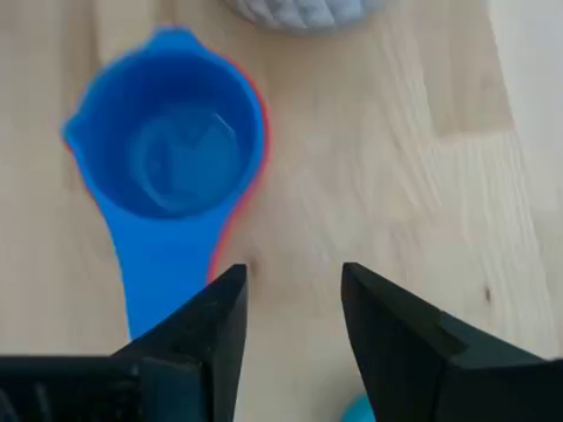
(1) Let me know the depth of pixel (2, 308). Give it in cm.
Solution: Approximately 19.4 centimeters.
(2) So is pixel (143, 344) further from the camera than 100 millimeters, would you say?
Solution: No.
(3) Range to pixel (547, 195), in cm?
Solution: Approximately 22.3 centimeters.
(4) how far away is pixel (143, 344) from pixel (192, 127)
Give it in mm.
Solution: Approximately 164 millimeters.
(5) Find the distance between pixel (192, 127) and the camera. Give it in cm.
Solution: Approximately 20.7 centimeters.
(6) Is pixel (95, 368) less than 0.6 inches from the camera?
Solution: No.
